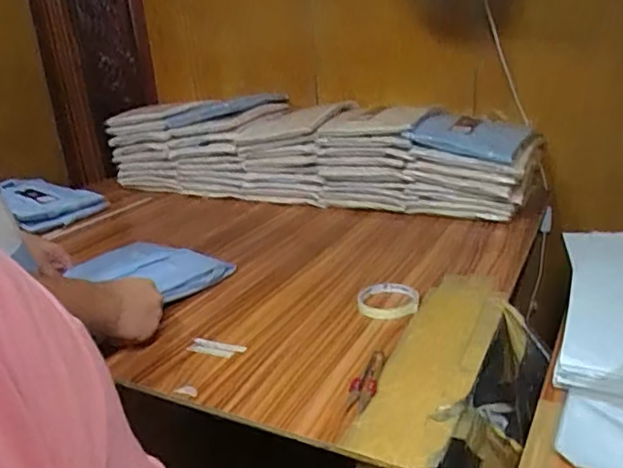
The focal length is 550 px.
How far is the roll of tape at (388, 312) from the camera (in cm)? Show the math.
Edge pixels: (356, 301), (419, 301)
True span parallel to the image plane ≈ 8.7 cm
Span in the image = 419 - 356 = 63 px
Distance = focal length · true span / span in the image = 550 · 8.7 / 63 = 76.0 cm
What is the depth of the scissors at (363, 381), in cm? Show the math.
Edge pixels: (386, 357), (346, 411)
True span parallel to the image plane ≈ 7.4 cm
Span in the image = √((386 - 346)² + (411 - 357)²) = 67 px
Distance = focal length · true span / span in the image = 550 · 7.4 / 67 = 60.7 cm
